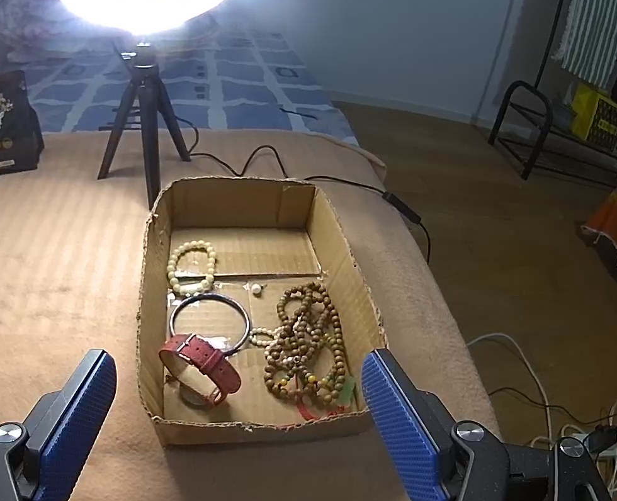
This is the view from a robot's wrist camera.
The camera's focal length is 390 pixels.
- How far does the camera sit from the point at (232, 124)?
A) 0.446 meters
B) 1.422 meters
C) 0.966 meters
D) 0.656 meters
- D
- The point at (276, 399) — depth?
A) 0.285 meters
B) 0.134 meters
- A
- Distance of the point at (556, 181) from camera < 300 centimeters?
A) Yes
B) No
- A
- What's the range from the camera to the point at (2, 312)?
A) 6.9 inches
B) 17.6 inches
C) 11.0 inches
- C
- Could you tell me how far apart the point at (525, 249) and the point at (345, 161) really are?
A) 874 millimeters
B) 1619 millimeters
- A
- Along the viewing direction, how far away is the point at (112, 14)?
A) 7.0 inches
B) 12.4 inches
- B
